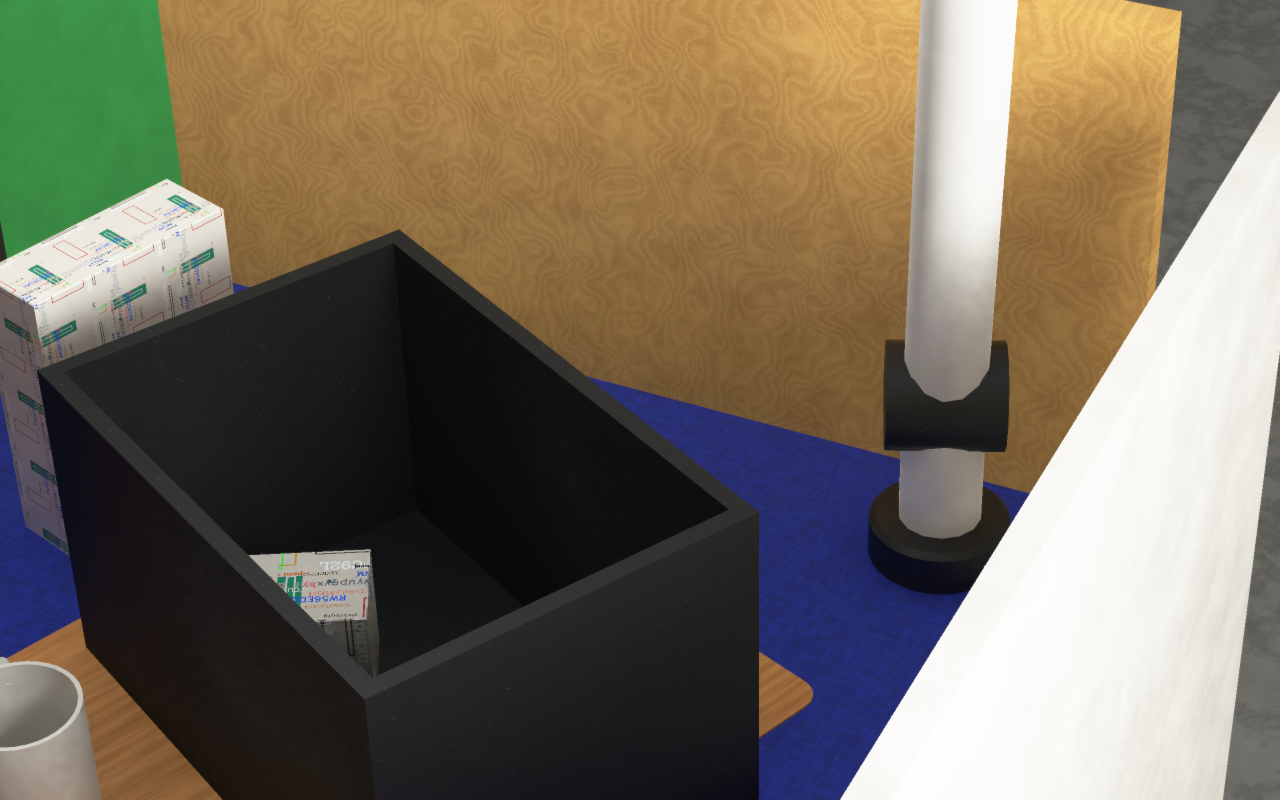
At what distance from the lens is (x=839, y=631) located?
1880 mm

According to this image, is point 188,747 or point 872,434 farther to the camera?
point 872,434

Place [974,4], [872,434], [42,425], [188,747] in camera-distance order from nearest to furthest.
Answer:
1. [974,4]
2. [188,747]
3. [42,425]
4. [872,434]

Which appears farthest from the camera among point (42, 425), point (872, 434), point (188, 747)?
point (872, 434)

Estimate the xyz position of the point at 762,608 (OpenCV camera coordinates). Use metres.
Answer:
(0.081, 0.137, 1.901)

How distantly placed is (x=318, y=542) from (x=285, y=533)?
0.100ft

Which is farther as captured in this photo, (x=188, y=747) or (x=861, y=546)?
(x=861, y=546)

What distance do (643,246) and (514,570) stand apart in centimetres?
36.6

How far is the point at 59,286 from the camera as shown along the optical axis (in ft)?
6.082

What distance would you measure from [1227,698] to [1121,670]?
0.380 metres

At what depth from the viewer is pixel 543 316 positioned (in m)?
2.251

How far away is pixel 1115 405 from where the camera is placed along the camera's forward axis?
4.898 ft

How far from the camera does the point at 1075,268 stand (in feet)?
6.571

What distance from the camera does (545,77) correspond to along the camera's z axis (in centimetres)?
212.2

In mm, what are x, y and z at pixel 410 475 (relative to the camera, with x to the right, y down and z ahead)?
(-157, 52, 1970)

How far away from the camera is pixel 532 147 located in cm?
216.4

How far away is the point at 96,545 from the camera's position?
1784mm

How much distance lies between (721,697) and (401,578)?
326mm

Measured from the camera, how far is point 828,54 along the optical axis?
6.558 feet

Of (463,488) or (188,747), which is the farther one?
(463,488)

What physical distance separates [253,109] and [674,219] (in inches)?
14.46

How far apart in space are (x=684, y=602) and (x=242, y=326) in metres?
0.376

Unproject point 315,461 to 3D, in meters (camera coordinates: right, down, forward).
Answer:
(-0.215, 0.041, 1.911)
